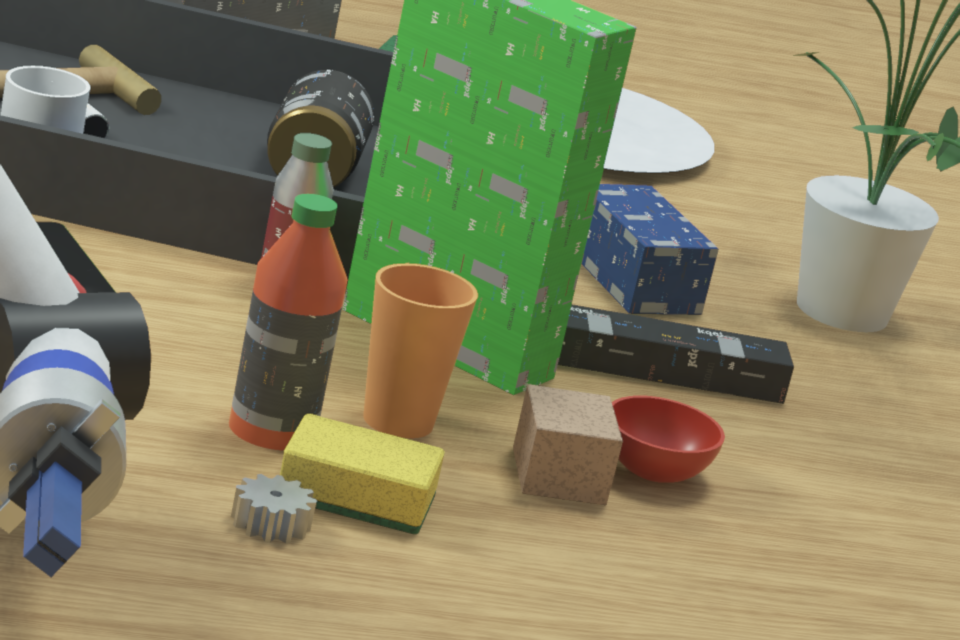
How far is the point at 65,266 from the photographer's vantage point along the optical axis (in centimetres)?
213.6

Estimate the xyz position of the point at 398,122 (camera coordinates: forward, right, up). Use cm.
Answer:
(211.2, -6.3, 15.4)

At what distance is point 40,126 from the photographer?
2.214 meters

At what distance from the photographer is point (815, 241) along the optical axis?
7.704 ft

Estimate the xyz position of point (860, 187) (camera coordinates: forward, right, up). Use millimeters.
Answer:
(2392, 335, 117)

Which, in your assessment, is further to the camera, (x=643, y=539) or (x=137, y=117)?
(x=137, y=117)

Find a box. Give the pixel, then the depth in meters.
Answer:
(494, 167), 2.067 meters

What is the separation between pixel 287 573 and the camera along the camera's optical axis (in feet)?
5.844

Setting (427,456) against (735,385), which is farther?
(735,385)

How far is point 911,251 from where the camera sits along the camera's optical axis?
233.5 centimetres

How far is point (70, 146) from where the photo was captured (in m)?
2.211

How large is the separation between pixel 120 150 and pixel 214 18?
388 millimetres

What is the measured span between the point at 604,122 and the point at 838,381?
1.164 feet

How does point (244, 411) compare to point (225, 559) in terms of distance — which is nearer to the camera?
point (225, 559)

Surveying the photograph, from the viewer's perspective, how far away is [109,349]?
1.743m

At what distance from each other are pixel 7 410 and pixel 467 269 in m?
0.575

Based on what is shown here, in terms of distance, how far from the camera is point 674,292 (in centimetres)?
230.8

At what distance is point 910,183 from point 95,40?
32.81 inches
